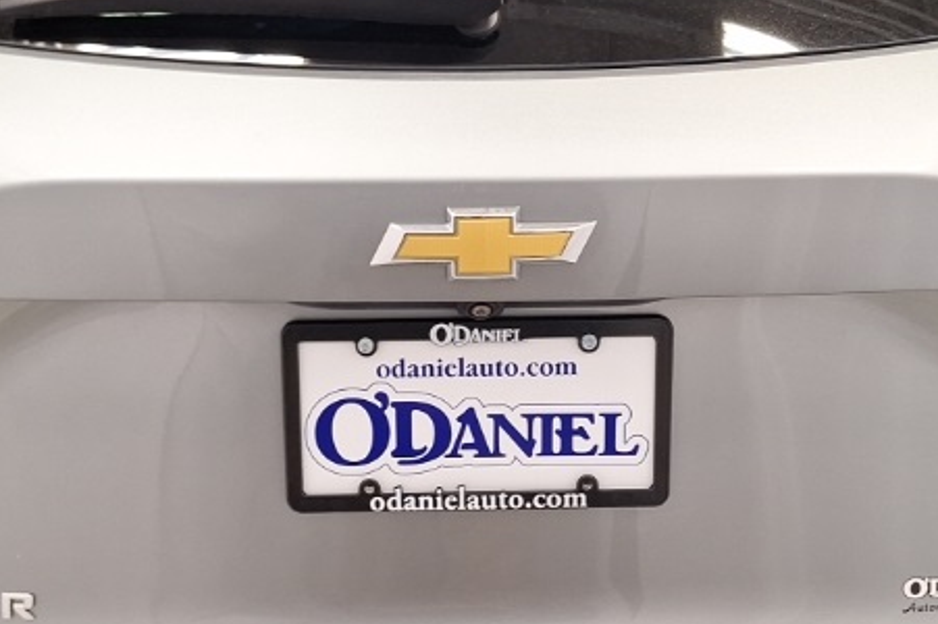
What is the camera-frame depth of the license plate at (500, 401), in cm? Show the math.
Opposite edges: (285, 416), (669, 411)
True size across the view ≈ 30.8 cm
Apparent size = sqrt((669 - 285)^2 + (416 - 411)^2) = 384 px
Focal length ≈ 1410 px
Distance = focal length * true size / apparent size = 1410 * 30.8 / 384 = 113.1 cm
